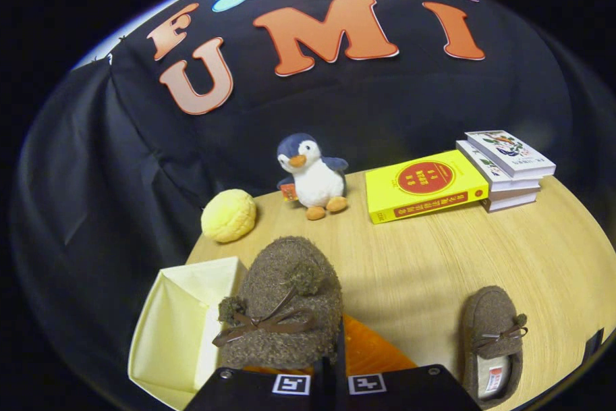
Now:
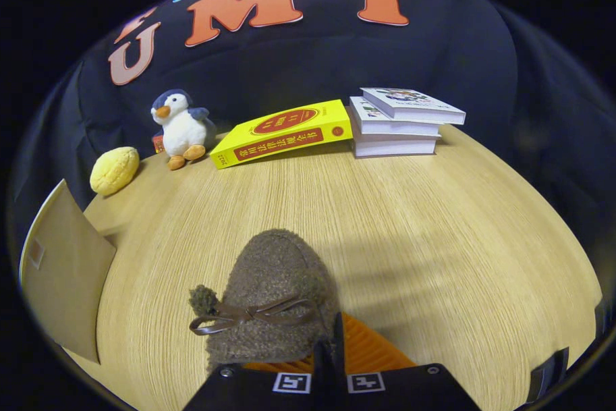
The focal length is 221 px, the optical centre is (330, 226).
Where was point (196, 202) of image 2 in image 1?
[374, 258]
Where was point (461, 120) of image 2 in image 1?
[552, 171]
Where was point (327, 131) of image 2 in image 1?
[471, 193]
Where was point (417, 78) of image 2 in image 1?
[499, 117]
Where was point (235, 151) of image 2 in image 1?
[395, 210]
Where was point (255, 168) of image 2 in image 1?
[413, 224]
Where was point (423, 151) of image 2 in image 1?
[529, 200]
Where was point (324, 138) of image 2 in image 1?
[469, 198]
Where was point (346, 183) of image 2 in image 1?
[493, 239]
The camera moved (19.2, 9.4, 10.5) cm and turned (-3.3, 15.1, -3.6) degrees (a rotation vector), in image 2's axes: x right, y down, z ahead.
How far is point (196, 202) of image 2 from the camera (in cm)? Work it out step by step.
Same point in image 1: (374, 258)
Lens distortion: too large to triangulate
Estimated depth ≈ 31.6 cm
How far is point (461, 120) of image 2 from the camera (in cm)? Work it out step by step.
Same point in image 1: (552, 171)
Lens distortion: too large to triangulate
Estimated depth ≈ 32.5 cm
